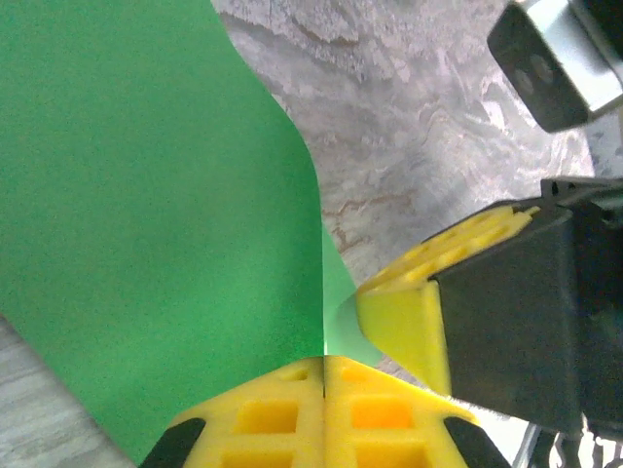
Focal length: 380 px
Say the move that gets the fingers lined up with the green sheet seen at <161, 239>. (Unit: millimeters)
Answer:
47 millimetres left and 23 millimetres up.
I'd like the distance from the camera to the green sheet seen at <161, 239>. (Unit: millimeters)
Answer:
Approximately 111 millimetres.
